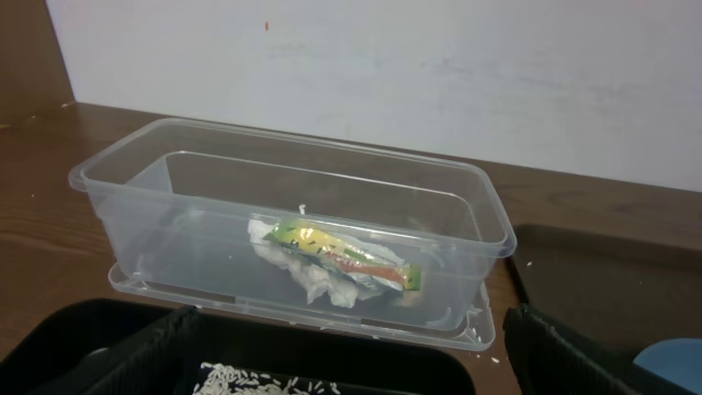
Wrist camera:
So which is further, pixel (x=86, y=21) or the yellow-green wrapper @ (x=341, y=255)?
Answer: Pixel (x=86, y=21) is the more distant one.
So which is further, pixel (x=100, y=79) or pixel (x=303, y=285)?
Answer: Pixel (x=100, y=79) is the more distant one.
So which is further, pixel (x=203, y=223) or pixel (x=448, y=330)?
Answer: Pixel (x=448, y=330) is the more distant one.
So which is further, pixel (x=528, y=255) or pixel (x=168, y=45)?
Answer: Pixel (x=168, y=45) is the more distant one.
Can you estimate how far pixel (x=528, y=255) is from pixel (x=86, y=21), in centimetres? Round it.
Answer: Best guess: 74 centimetres.
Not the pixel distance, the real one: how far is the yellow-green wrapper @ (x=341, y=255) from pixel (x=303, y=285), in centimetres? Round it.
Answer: My estimate is 4 centimetres.
